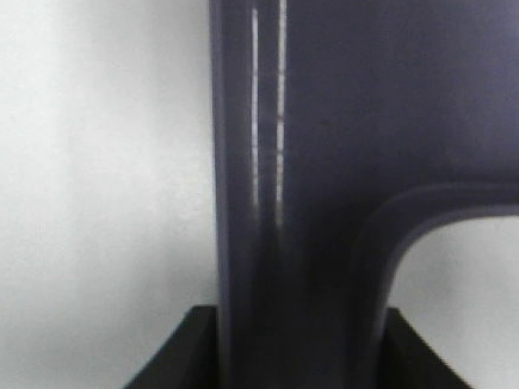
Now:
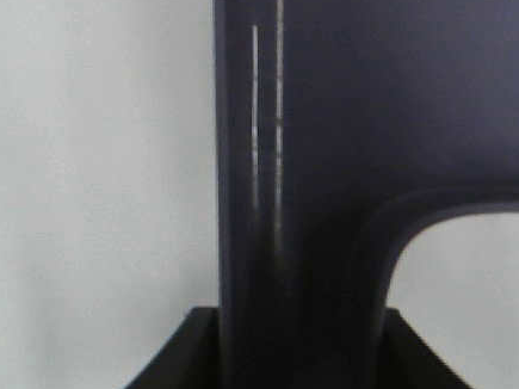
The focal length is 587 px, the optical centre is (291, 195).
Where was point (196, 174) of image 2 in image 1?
[174, 50]
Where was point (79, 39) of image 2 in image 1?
out of view
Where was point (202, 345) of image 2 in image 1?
on the gripper
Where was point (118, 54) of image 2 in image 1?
out of view
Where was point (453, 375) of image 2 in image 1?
on the gripper
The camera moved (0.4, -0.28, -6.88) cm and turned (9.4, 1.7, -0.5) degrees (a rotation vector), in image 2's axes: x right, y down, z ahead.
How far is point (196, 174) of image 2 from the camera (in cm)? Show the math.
Match in image 1: (174, 50)
Lens distortion: small
Corrected for the turn = (174, 50) rotated by (-9.4, -1.7, 0.5) degrees = (160, 147)
Parallax in x = 160 - 196 = -36 px
Pixels from centre = 160 - 291 = -131 px
Depth = (focal length · move right - pixels from centre · move ahead) / parallax = (587 · 0.4 - (-131) · (-6.88)) / (-36) = (234.8 - 901.28) / (-36) = -666.48 / (-36) = 18.5 cm
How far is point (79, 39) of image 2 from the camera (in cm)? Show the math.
Match in image 1: out of view, so can't triangulate
Depth ≈ 18.6 cm
